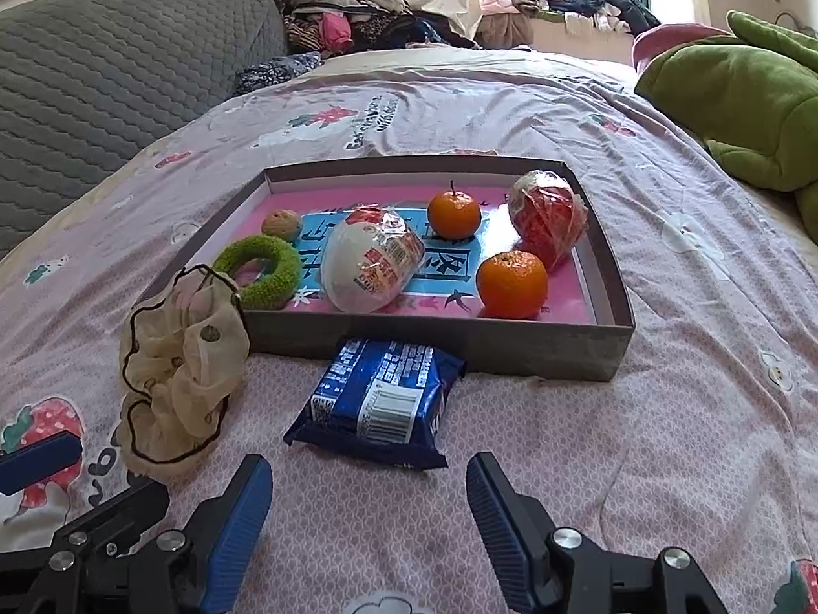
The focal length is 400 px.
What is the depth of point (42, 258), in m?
0.402
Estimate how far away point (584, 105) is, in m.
0.468
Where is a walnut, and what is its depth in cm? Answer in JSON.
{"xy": [280, 223], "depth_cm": 28.9}
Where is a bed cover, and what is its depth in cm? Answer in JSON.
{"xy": [666, 456], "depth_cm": 14.2}
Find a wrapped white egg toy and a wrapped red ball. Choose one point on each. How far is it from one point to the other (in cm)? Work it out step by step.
Wrapped white egg toy: at (372, 262), depth: about 20.3 cm
Wrapped red ball: at (547, 220), depth: about 21.8 cm
Difference in the image plane: about 11.4 cm
Depth difference = 21.8 - 20.3 = 1.5 cm
Straight-line distance = sqrt(difference in the image plane^2 + depth difference^2) = sqrt(11.4^2 + 1.5^2) = 11.5 cm
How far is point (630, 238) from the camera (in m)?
0.259
